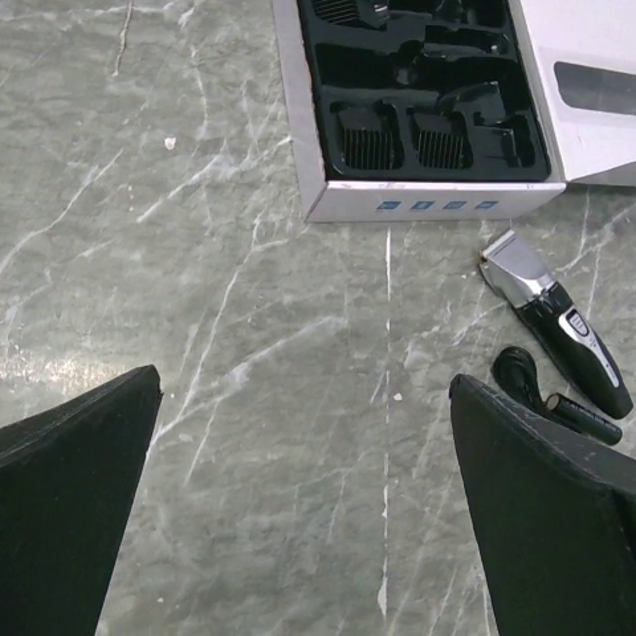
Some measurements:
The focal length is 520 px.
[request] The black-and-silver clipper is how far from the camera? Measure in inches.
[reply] 16.3 inches
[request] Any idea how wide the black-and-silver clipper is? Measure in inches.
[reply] 1.5 inches
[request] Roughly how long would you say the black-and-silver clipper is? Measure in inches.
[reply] 7.0 inches
